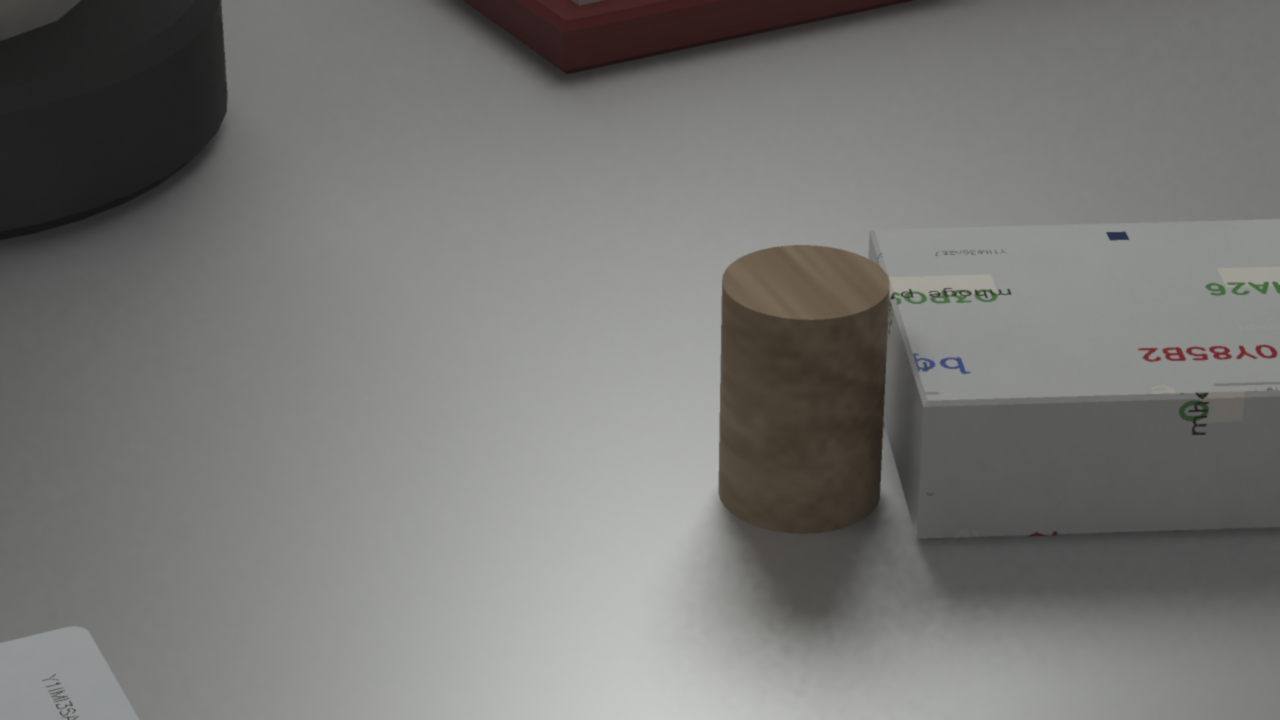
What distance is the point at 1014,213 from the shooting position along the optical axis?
2.205 feet

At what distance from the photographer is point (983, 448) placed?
54.0 cm

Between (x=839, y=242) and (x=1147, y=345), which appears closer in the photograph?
(x=1147, y=345)

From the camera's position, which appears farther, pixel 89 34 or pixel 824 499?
pixel 89 34

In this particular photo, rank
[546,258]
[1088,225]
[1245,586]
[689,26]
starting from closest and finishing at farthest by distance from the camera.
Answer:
1. [1245,586]
2. [1088,225]
3. [546,258]
4. [689,26]

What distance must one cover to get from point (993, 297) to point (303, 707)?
15.7 cm

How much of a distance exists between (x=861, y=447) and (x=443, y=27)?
0.259 metres

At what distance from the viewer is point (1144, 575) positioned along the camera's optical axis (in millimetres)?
539

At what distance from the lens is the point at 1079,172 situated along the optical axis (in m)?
0.692

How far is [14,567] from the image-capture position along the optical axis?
540mm

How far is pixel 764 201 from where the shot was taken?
677 mm

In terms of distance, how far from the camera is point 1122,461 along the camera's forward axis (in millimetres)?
543

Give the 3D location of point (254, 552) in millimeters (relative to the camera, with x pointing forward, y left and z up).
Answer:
(545, 69, -35)

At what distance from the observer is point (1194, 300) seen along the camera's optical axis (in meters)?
0.571

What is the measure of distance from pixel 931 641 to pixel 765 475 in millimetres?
47

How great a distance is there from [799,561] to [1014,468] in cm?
4.2

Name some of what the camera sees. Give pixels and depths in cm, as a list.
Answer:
- cylinder [802,388]: 53.7 cm

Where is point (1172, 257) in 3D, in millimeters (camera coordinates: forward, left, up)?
(587, -103, 20)
